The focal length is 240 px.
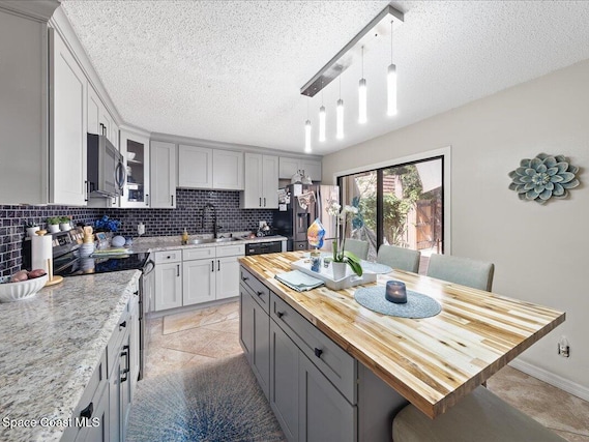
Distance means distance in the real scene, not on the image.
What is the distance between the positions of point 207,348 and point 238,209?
2240mm

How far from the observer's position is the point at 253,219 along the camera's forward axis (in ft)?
13.7

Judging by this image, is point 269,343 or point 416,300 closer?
point 416,300

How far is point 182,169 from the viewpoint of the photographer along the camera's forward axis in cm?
335

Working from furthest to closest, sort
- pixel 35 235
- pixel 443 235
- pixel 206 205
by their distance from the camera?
pixel 206 205, pixel 443 235, pixel 35 235

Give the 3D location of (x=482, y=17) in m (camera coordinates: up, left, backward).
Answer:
(1.10, -1.02, -1.30)

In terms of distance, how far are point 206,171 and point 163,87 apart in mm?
1582

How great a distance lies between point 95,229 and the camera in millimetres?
2831

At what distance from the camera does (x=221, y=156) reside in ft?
11.9

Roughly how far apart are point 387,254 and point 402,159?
1421mm

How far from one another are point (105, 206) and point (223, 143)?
1794mm

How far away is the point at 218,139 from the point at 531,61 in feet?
10.6

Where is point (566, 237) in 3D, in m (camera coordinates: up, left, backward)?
(-0.13, -2.03, -1.81)

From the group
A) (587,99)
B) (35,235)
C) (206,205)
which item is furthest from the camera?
(206,205)

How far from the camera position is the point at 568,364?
5.89 ft

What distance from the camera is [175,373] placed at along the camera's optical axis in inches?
77.2

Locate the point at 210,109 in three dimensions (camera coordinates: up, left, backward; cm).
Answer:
(113, 85, -239)

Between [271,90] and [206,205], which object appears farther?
[206,205]

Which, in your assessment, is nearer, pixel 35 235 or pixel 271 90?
pixel 35 235

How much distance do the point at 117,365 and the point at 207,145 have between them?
3.02 m

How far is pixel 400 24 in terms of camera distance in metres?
1.33

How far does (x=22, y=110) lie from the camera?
3.43 feet

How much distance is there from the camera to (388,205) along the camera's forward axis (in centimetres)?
342
